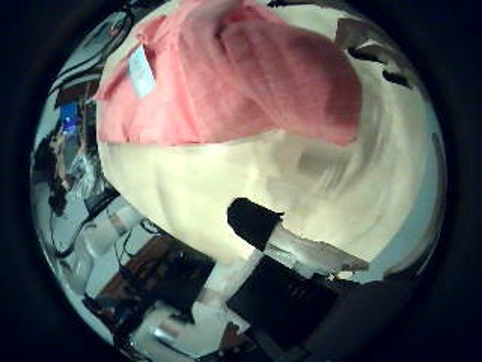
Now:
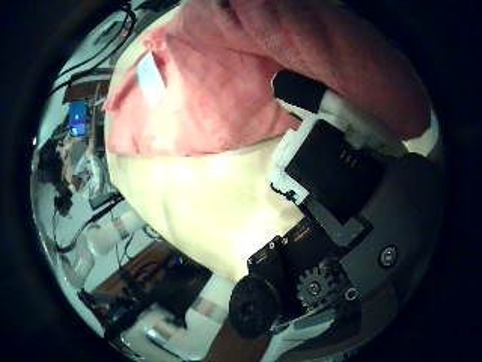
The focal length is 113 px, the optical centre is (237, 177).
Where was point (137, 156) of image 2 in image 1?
[127, 144]
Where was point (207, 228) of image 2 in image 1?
[205, 213]
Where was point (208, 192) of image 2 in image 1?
[205, 173]
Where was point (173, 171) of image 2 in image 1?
[167, 155]
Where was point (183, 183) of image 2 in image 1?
[177, 167]
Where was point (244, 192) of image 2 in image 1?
[243, 170]
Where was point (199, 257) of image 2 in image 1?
[199, 245]
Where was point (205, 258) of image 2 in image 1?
[206, 246]
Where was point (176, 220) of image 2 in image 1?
[173, 209]
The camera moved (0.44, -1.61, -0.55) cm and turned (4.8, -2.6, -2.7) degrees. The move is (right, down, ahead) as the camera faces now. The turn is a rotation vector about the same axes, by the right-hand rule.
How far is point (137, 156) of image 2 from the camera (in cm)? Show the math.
Same point in image 1: (127, 144)
Lens distortion: too large to triangulate
Depth ≈ 22.9 cm
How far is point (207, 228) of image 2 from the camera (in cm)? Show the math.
Same point in image 1: (205, 213)
Lens distortion: small
With the camera's turn undone = (205, 213) rotated by (-4.8, 2.6, 2.7) degrees = (208, 222)
Parallax in y = 222 - 228 = -6 px, too small to triangulate
Depth ≈ 19.8 cm
